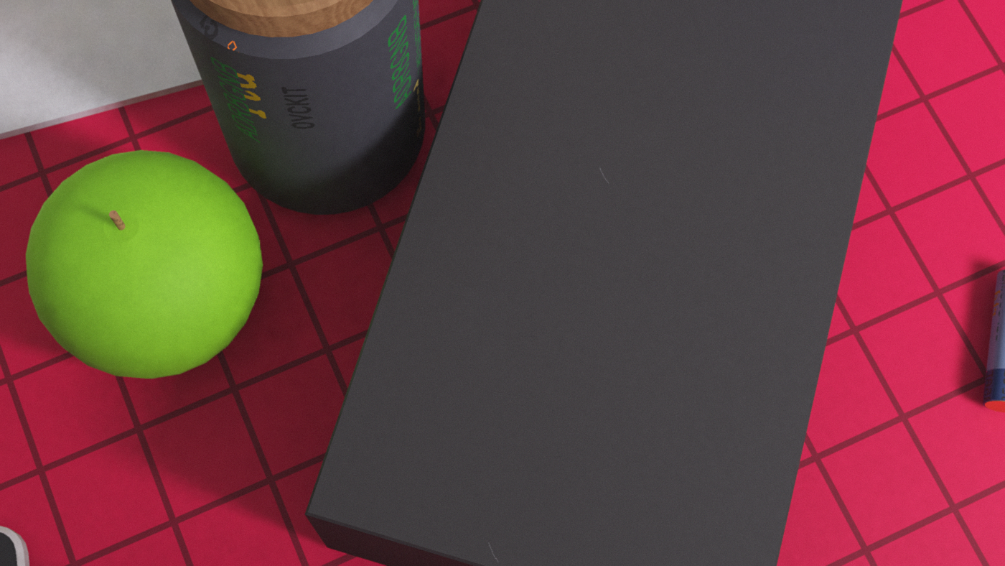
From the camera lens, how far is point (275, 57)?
0.377m

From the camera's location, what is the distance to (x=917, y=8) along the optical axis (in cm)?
53.0

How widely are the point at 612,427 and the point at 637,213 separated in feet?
0.227

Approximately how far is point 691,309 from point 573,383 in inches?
1.71

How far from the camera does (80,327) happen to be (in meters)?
0.420

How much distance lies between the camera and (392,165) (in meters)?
0.473

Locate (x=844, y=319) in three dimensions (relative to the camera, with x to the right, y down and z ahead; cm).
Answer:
(12.4, 1.3, 48.7)

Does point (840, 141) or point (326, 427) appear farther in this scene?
point (326, 427)

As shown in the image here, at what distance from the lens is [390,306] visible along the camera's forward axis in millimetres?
410

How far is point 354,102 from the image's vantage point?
1.355ft

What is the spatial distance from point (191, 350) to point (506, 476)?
0.372ft

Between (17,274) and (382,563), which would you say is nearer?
(382,563)

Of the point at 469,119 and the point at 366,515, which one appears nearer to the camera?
the point at 366,515

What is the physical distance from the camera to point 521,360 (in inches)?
15.96

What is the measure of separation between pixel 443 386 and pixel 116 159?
13.3 cm

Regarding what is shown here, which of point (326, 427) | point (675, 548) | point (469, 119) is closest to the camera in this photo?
point (675, 548)

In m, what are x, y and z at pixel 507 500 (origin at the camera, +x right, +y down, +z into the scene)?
(0.002, 0.063, 0.391)

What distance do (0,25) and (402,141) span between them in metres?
0.170

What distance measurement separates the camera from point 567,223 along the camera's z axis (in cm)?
42.0

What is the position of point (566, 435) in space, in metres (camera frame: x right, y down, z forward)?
(0.019, 0.045, 0.398)

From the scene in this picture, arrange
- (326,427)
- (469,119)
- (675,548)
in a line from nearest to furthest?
(675,548) → (469,119) → (326,427)

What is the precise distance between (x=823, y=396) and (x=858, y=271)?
5.0 cm

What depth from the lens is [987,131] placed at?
51.3cm
